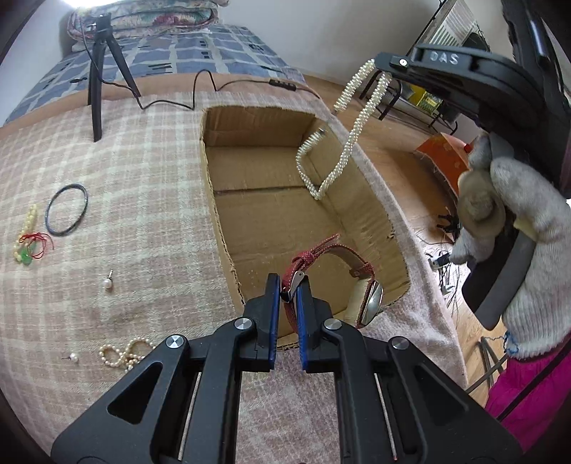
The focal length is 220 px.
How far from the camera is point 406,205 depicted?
38.82 inches

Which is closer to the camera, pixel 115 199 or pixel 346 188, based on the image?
pixel 115 199

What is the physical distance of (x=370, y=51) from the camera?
138.4 centimetres

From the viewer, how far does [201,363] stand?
0.064 m

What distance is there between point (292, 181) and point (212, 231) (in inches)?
4.78

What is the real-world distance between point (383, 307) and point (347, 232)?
119mm

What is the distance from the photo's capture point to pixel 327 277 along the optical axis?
22.7 cm

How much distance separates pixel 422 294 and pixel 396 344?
0.899 feet

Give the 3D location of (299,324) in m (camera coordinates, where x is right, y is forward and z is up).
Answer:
(0.005, 0.082, -0.040)

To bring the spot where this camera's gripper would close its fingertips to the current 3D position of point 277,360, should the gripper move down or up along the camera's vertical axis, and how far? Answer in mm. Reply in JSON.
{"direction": "down", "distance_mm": 87}

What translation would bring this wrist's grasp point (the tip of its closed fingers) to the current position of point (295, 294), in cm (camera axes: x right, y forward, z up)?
(0.5, -2.3, 0.0)

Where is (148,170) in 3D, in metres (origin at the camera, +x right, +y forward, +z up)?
(-0.167, 0.224, 0.066)

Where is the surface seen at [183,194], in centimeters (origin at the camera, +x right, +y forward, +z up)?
(-11.4, 22.5, 3.4)

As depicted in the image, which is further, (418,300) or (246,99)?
(246,99)

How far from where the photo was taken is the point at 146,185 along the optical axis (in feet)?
0.701

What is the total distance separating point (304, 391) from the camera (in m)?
0.162

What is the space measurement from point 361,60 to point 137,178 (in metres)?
2.060

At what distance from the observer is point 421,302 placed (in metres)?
0.266

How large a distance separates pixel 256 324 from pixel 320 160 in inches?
10.41

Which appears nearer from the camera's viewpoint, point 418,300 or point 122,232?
point 122,232

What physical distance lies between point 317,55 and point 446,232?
1575 millimetres

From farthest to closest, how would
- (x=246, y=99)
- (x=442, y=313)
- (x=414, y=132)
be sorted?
(x=414, y=132), (x=246, y=99), (x=442, y=313)

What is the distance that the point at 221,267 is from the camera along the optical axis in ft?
0.655

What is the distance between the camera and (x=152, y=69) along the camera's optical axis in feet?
1.261

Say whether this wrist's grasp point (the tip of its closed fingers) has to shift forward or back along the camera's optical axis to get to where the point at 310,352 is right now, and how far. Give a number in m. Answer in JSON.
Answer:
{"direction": "back", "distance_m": 0.063}

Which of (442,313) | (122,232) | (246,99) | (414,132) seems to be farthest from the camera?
(414,132)

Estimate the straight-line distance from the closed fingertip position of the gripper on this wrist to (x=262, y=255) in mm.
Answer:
91
